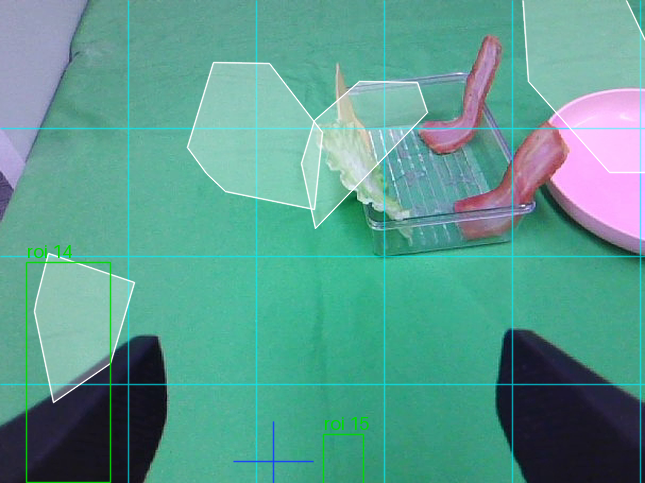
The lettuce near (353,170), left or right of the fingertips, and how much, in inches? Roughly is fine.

right: 1

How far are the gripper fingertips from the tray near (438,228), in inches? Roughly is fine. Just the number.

13

